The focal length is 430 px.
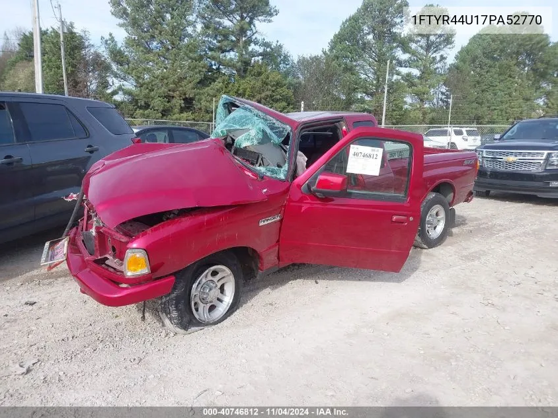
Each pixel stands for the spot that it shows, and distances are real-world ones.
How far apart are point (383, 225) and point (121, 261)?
2372 mm

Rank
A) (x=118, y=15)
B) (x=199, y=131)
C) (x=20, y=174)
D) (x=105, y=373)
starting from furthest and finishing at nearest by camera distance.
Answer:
(x=118, y=15)
(x=199, y=131)
(x=20, y=174)
(x=105, y=373)

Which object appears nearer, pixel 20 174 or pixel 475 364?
pixel 475 364

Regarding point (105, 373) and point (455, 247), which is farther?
point (455, 247)

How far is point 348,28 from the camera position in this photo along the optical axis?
151 feet

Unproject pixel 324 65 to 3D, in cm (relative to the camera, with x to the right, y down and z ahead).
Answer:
(441, -1403, 4160)

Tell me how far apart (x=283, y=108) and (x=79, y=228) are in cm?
3547

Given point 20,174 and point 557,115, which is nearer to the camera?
point 20,174

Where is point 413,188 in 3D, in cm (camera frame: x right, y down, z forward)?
(132, -20, 420)

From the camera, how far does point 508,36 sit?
145ft

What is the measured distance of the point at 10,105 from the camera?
4908 millimetres

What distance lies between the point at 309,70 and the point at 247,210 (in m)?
40.4

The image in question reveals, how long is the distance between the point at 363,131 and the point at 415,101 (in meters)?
42.1

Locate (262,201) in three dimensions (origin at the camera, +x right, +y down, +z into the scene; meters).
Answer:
(-0.14, -0.07, 3.54)

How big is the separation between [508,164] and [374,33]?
4115cm

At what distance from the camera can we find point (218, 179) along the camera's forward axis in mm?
3347

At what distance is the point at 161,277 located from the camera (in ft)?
10.3

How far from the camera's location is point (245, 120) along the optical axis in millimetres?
4281

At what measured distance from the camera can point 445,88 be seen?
1757 inches

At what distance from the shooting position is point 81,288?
332cm

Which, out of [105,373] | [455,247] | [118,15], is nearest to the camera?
[105,373]

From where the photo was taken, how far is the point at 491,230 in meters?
6.95

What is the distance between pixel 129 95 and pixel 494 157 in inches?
1321
